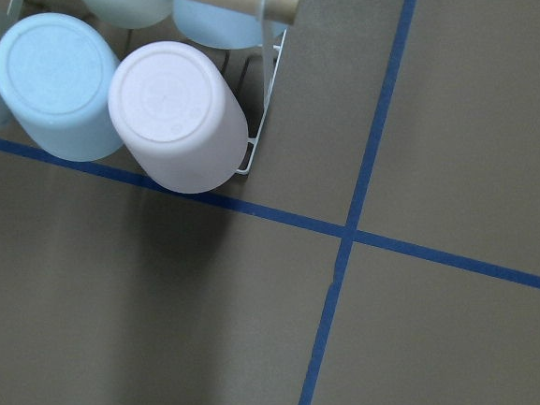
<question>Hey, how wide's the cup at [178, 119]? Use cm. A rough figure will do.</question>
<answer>I'd put it at 6 centimetres.</answer>
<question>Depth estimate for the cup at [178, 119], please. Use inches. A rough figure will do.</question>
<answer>Roughly 8 inches from the viewpoint.</answer>
